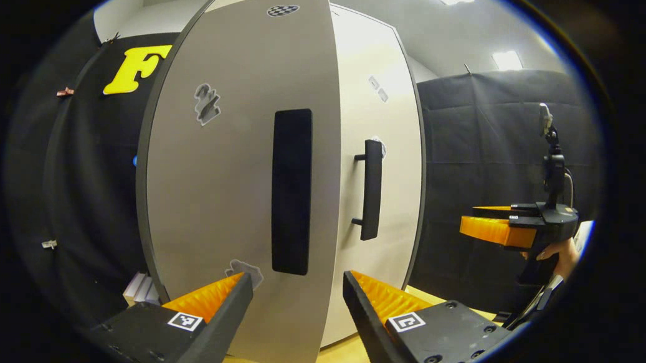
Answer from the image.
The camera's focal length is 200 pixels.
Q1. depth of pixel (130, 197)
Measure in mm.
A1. 469 millimeters

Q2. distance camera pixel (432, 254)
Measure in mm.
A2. 1089 millimeters

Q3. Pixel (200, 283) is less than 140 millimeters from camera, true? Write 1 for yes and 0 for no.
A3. 0

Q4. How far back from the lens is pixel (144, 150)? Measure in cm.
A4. 20.0 centimeters

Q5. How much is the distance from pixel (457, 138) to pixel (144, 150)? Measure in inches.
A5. 52.3 inches

